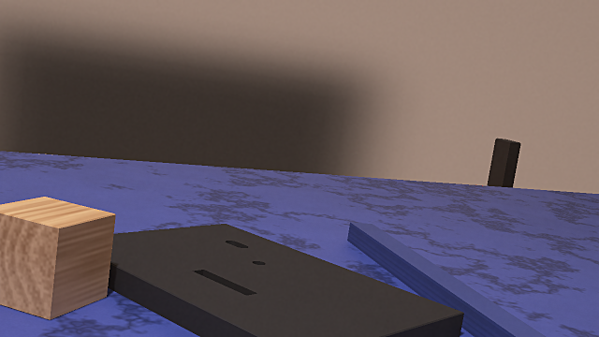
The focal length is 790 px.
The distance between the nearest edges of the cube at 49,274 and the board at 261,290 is 0.008m.
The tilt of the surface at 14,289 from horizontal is 90 degrees.
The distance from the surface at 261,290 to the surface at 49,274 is 0.091m.
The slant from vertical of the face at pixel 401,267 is 0 degrees.
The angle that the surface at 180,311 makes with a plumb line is 0 degrees.
